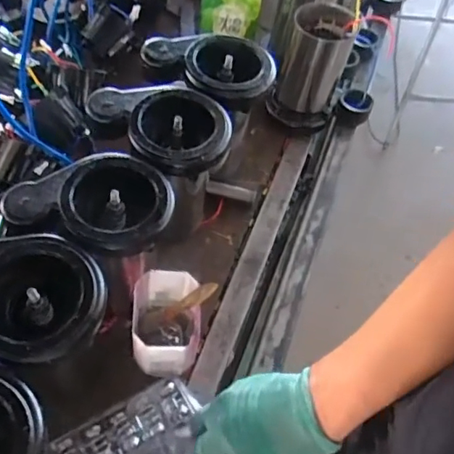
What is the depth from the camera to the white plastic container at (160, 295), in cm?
56.6
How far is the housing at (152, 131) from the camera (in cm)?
57.9
